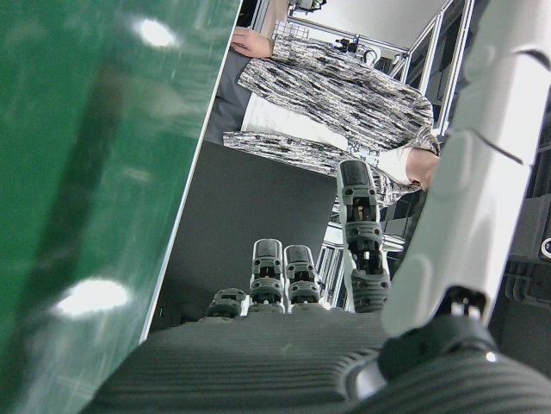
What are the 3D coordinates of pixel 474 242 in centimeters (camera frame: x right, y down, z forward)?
(3.3, 0.5, 6.6)

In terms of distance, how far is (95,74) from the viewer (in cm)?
9.0

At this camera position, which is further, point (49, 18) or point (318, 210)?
point (318, 210)

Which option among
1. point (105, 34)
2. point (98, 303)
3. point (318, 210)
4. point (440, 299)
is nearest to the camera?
point (440, 299)

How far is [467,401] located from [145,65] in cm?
11.6

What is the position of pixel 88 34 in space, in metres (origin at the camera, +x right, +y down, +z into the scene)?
(-0.039, -0.036, 0.083)

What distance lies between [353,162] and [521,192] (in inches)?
5.13

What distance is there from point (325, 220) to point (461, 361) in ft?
1.679

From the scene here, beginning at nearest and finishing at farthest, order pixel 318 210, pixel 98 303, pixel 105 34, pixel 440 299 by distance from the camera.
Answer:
pixel 440 299 → pixel 105 34 → pixel 98 303 → pixel 318 210

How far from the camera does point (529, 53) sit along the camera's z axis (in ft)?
0.224

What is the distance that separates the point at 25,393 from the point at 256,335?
65 millimetres

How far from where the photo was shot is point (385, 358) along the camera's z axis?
73 mm

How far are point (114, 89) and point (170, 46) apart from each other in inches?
1.81

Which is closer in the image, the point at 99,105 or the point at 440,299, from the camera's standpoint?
the point at 440,299

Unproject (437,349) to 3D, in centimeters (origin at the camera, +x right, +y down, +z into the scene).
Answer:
(2.6, 2.3, 6.5)

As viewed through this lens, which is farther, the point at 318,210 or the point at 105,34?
the point at 318,210

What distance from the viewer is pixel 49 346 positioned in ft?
0.353

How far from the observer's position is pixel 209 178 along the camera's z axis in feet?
1.878

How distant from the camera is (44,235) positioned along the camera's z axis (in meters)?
0.088

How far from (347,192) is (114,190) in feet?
0.352

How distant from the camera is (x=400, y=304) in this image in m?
0.071

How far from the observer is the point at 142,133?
0.438 feet

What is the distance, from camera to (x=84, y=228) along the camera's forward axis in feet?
0.357
